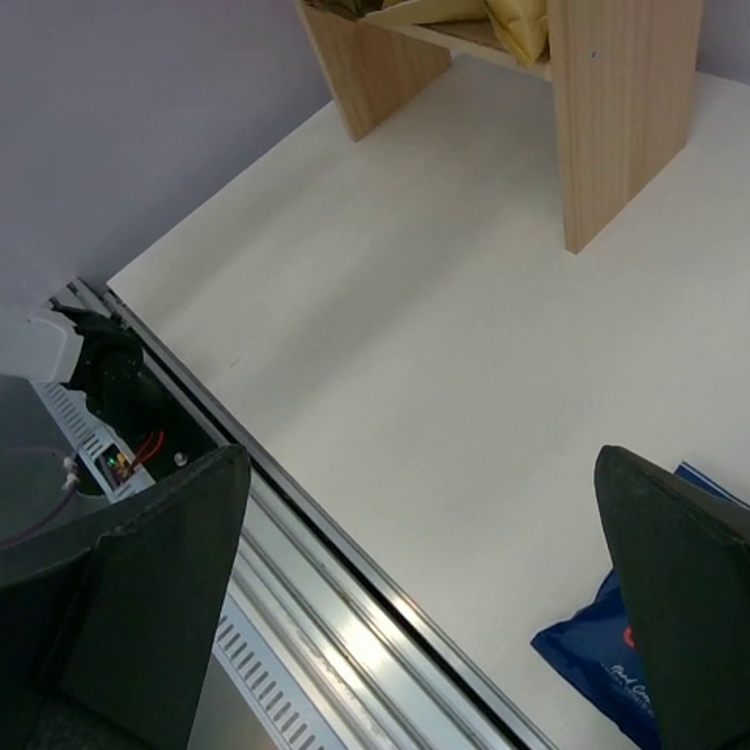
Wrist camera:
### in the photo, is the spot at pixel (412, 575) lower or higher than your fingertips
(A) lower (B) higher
(A)

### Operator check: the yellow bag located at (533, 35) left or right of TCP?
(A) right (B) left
(A)

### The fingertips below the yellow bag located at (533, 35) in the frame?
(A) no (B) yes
(B)

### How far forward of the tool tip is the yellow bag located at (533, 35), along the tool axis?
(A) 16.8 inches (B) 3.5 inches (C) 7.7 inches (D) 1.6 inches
(A)

